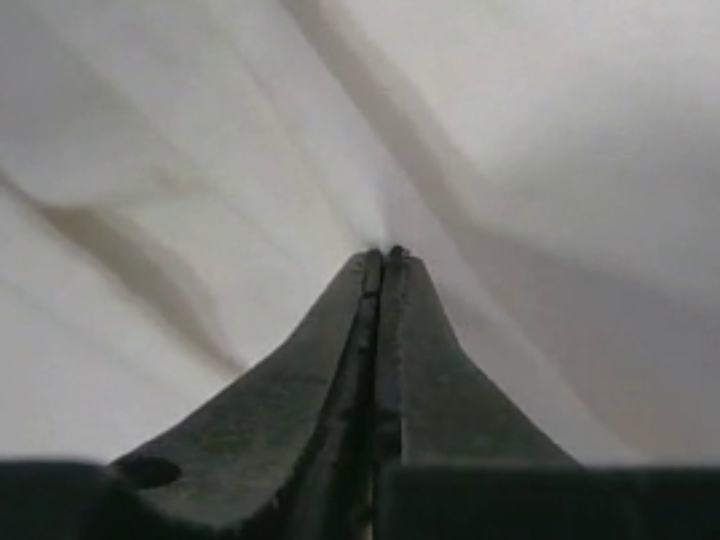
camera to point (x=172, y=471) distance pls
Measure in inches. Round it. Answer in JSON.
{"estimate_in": 3}
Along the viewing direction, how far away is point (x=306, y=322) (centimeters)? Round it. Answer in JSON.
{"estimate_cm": 12}
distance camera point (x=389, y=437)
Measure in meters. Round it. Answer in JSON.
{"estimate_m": 0.09}
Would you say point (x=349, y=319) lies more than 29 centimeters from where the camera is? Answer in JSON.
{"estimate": false}
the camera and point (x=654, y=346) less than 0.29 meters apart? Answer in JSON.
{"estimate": true}
